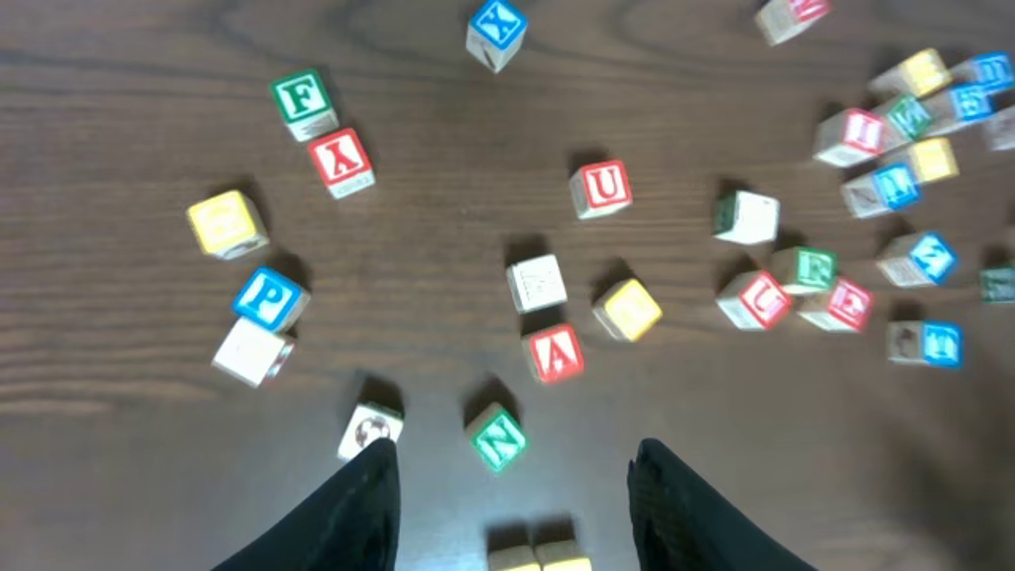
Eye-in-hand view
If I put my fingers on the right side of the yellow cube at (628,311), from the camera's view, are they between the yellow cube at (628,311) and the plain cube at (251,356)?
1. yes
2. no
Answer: 2. no
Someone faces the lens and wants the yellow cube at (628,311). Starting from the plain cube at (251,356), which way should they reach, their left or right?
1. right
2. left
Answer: 2. left
